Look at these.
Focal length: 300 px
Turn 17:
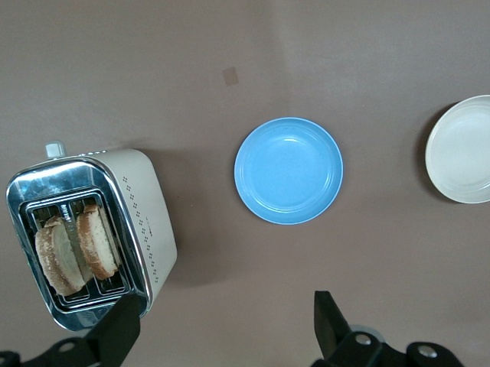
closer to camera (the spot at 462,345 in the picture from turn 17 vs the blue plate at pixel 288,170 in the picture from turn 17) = blue plate at pixel 288,170 in the picture from turn 17
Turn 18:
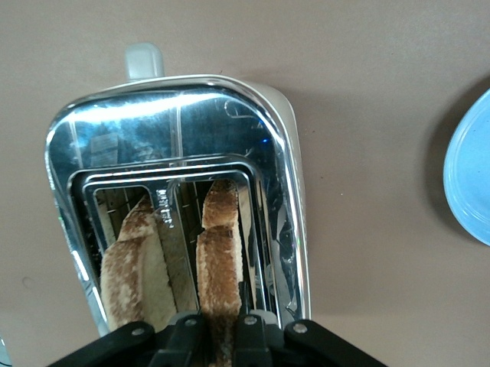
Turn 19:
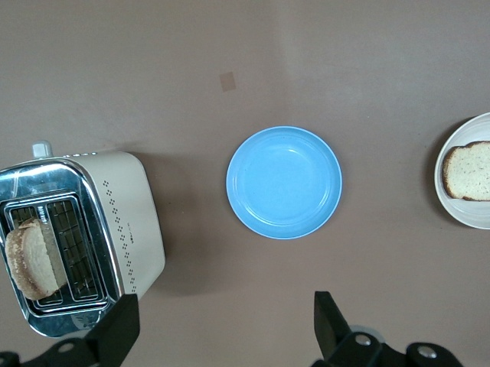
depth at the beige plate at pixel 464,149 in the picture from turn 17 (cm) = 54.3
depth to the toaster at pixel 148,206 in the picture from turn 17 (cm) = 46.9
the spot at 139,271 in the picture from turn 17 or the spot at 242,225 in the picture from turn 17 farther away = spot at 242,225 in the picture from turn 17
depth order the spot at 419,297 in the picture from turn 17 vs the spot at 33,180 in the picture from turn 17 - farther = spot at 419,297 in the picture from turn 17
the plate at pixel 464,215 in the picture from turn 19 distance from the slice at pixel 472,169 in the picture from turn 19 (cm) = 8.1
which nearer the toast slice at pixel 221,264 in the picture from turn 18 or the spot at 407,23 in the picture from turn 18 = toast slice at pixel 221,264 in the picture from turn 18
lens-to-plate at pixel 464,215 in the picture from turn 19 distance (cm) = 50.8
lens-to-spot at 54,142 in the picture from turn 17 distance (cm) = 43.2
